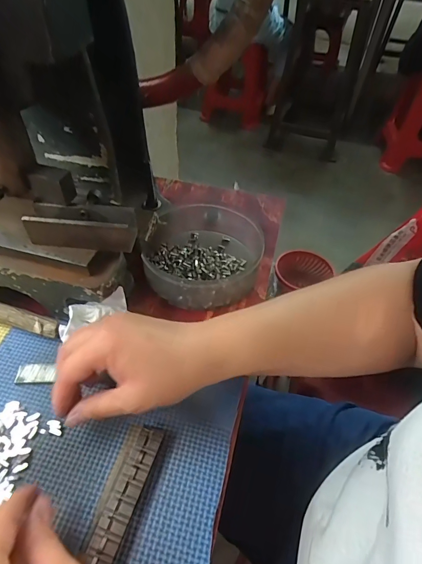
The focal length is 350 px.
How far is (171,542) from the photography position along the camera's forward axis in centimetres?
23.5

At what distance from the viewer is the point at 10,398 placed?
29.7 cm

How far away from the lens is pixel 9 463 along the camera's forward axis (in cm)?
26.2

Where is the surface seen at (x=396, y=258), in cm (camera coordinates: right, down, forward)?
(53.7, -6.8, 103.8)

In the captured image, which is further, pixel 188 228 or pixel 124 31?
pixel 188 228

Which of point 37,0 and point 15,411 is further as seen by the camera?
point 15,411

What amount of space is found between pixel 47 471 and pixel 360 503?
24.2 centimetres

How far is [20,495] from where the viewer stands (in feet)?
0.688

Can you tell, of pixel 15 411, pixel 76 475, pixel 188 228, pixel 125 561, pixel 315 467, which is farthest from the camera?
pixel 188 228

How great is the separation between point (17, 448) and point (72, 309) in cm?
12.2

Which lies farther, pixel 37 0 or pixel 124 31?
pixel 124 31

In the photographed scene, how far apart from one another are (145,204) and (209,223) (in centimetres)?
9.2

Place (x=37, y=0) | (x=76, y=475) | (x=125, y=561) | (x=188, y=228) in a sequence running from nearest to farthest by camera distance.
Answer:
1. (x=37, y=0)
2. (x=125, y=561)
3. (x=76, y=475)
4. (x=188, y=228)

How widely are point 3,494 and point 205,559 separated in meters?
0.151

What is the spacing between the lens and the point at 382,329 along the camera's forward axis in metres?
0.301

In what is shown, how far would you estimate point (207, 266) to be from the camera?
422mm

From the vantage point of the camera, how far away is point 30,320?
1.089 feet

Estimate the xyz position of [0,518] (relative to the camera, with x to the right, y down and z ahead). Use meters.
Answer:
(-0.115, 0.130, 0.189)

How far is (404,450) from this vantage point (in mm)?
195

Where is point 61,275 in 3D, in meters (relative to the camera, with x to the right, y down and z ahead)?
(-0.132, -0.006, 0.310)

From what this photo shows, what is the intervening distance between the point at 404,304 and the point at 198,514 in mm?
230

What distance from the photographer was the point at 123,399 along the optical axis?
0.796ft
